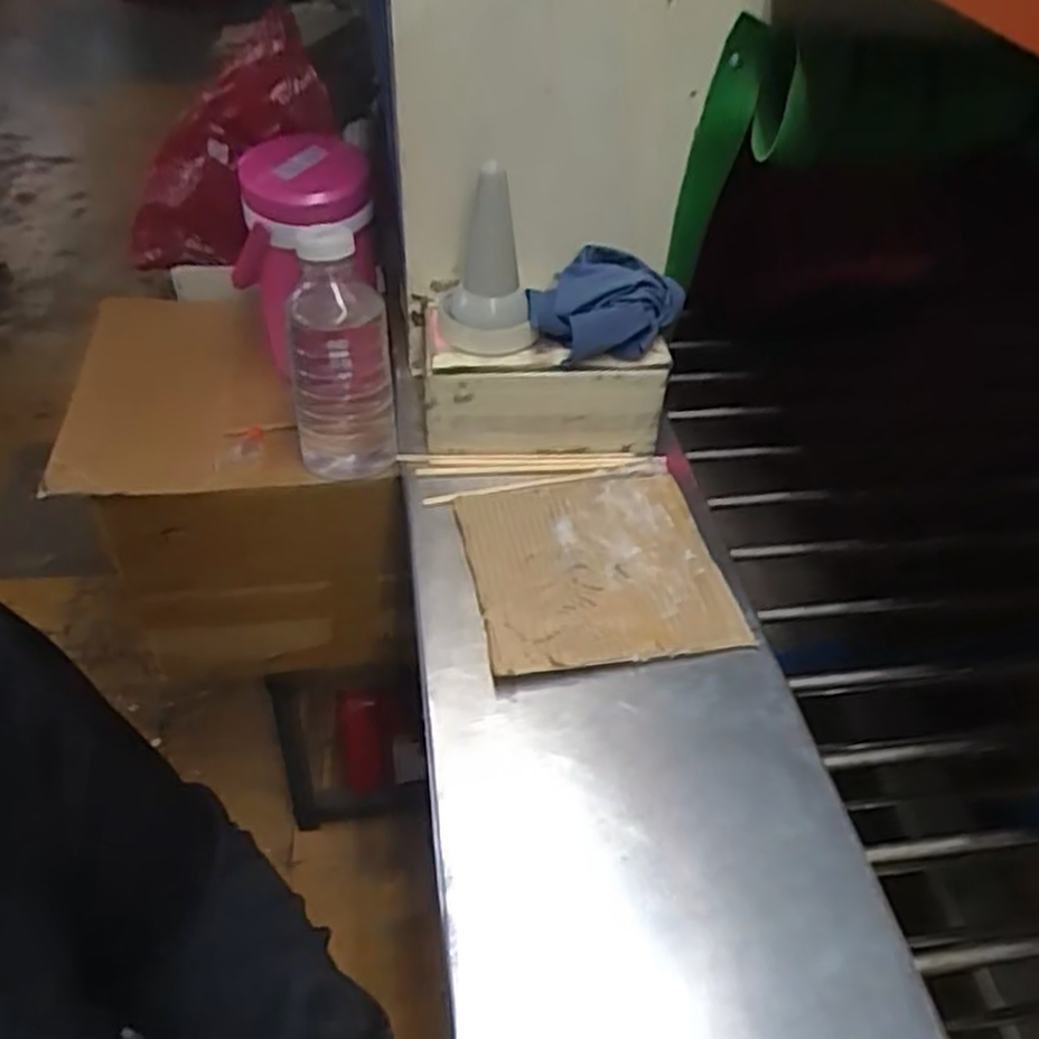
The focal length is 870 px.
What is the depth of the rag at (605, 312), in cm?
68.7
